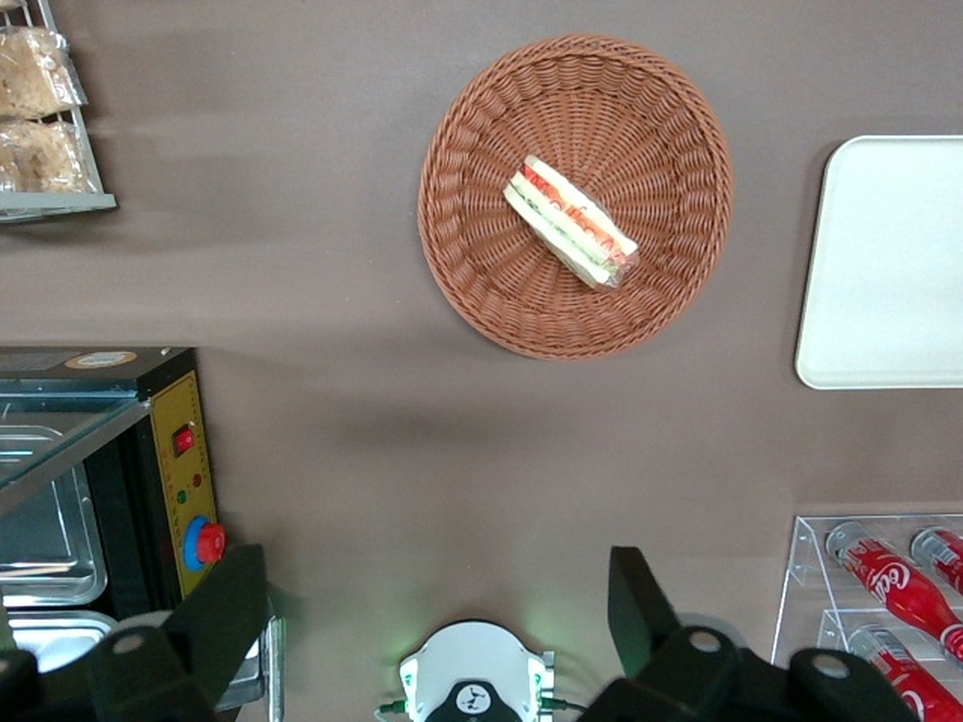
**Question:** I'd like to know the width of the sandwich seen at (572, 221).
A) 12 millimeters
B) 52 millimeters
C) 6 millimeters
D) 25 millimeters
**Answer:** B

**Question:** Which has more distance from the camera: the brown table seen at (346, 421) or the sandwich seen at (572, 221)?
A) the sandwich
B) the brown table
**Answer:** B

